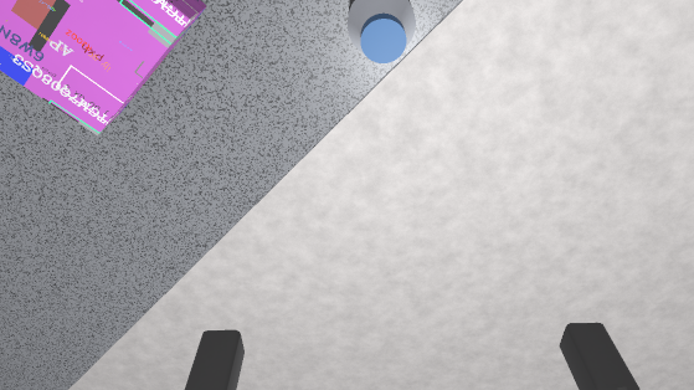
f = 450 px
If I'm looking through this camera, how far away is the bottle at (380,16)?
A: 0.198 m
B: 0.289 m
B
